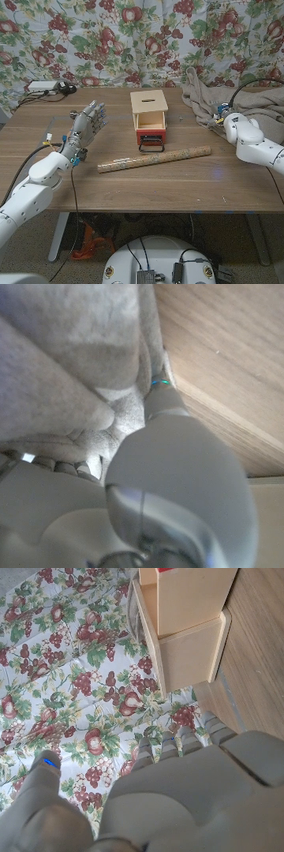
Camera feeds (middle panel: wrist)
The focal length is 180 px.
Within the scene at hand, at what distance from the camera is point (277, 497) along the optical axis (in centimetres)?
25.3

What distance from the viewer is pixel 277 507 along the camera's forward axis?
0.813 feet

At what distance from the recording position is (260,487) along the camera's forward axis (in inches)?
10.84

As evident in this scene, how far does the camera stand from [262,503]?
0.863ft

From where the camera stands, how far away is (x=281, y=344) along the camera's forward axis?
145 millimetres

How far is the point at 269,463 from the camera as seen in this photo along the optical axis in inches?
9.30

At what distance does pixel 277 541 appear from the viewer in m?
0.23

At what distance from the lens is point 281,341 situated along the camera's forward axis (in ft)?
0.47
